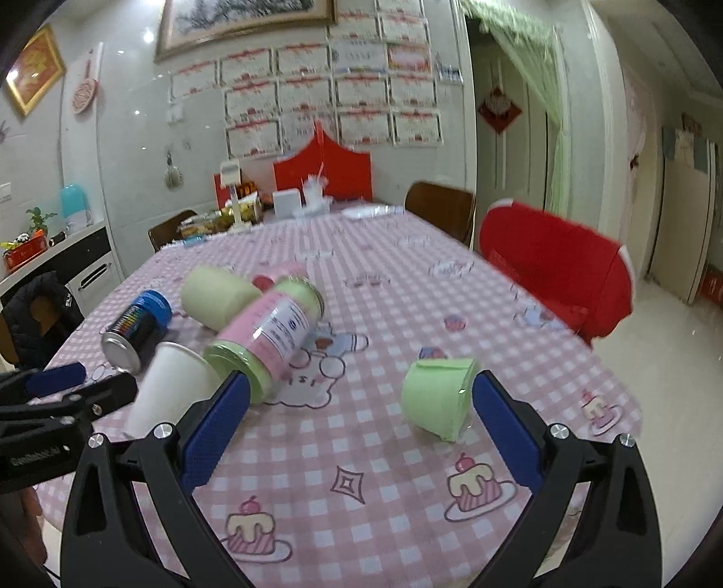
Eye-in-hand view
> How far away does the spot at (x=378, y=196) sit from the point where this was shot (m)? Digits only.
1.393
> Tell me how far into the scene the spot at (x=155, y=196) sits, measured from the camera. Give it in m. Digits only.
1.124
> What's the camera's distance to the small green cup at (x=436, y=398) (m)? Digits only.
0.172
